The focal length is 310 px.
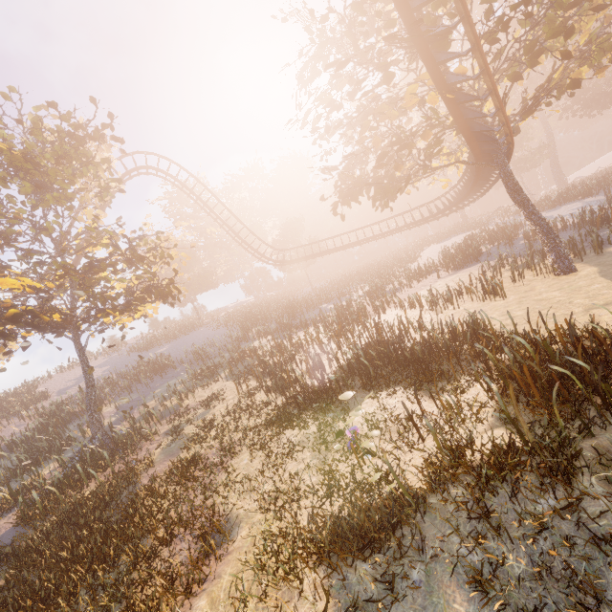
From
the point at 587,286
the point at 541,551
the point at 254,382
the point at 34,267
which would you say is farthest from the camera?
the point at 254,382

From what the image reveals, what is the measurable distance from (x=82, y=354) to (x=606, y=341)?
67.8 ft

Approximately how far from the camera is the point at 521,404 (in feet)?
23.8

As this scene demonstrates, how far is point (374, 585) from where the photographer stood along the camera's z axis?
4.56 meters

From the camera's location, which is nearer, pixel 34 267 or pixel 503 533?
pixel 503 533

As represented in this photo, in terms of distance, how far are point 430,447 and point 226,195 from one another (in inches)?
2142

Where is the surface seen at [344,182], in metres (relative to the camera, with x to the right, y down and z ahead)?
(2.30, -7.35, 18.16)

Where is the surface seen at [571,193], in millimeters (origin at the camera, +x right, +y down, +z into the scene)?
(29295, -12404, 33781)

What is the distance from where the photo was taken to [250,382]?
56.7 ft

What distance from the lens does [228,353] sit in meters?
25.0

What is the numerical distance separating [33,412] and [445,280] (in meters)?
34.9

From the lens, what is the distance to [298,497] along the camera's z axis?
7.54 meters

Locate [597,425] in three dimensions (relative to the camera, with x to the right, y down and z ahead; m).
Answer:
(5.12, 2.09, 5.38)

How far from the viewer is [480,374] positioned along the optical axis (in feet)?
30.2

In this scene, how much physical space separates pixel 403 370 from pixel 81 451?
1563cm

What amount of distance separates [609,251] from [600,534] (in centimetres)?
1639

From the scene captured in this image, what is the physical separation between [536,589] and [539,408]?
3.98m

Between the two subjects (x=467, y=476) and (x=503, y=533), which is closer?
(x=503, y=533)

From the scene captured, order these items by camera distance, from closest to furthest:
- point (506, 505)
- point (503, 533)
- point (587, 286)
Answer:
point (503, 533) → point (506, 505) → point (587, 286)

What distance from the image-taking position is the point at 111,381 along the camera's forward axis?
92.7ft

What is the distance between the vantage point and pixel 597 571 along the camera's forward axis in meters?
3.60

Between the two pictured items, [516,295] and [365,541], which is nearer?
[365,541]

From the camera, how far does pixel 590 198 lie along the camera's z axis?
2995 cm
